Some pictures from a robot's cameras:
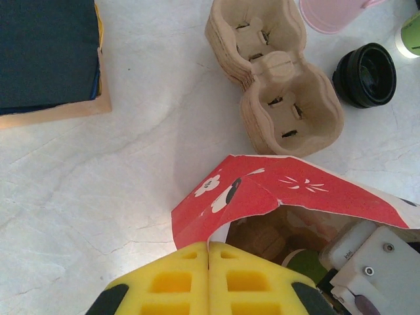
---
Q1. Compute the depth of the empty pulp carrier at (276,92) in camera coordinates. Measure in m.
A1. 0.317 meters.

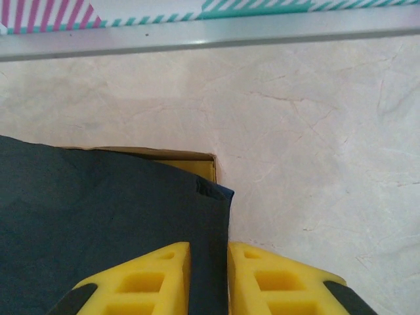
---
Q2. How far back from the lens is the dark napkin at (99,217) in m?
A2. 0.134 meters.

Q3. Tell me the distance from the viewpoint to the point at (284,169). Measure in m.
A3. 0.175 meters.

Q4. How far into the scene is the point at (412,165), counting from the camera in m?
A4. 0.168 meters.

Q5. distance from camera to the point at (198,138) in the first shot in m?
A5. 0.358 meters.

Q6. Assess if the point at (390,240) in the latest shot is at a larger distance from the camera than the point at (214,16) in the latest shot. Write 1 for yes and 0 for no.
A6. 0

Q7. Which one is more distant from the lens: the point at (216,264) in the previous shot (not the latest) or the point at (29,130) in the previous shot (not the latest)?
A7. The point at (29,130) in the previous shot (not the latest).

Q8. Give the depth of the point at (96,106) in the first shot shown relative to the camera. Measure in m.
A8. 0.305 meters.

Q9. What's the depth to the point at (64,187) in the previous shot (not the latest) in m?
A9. 0.321 meters.

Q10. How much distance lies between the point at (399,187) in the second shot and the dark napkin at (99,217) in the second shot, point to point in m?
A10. 0.185 meters.

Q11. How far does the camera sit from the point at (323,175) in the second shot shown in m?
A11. 0.172 meters.

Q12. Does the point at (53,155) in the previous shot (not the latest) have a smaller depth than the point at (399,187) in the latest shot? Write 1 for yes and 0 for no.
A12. 0

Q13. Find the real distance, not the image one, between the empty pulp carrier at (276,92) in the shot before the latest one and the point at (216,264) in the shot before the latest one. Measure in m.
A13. 0.282 meters.

